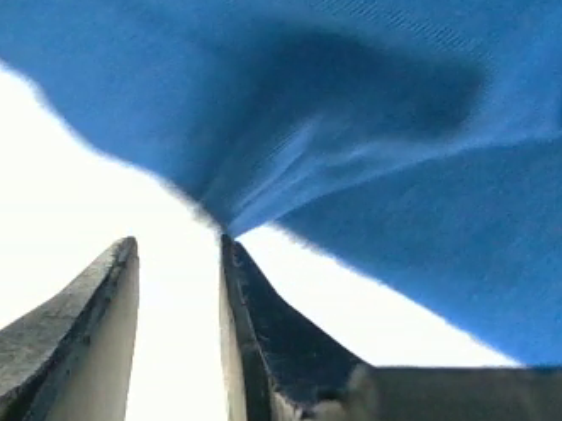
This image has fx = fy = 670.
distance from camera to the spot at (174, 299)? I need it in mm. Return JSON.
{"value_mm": 185}
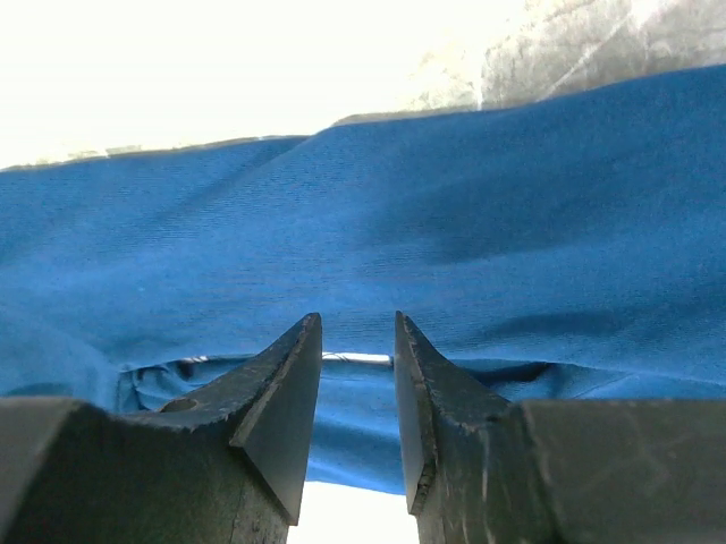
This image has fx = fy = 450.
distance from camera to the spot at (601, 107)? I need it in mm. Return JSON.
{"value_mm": 131}
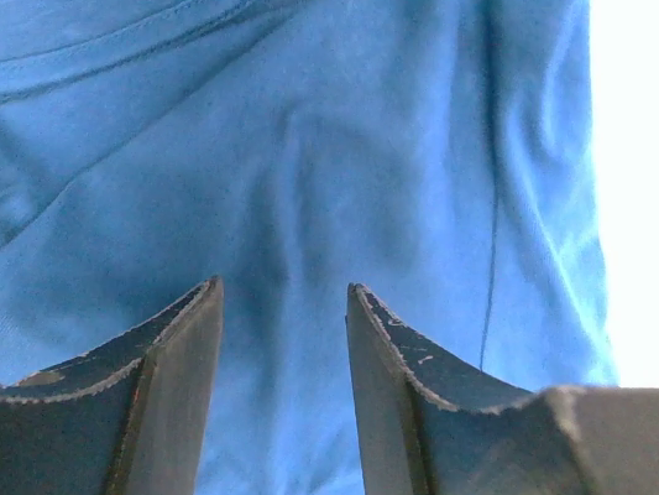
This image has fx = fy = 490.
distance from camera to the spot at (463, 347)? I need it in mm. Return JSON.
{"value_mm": 219}
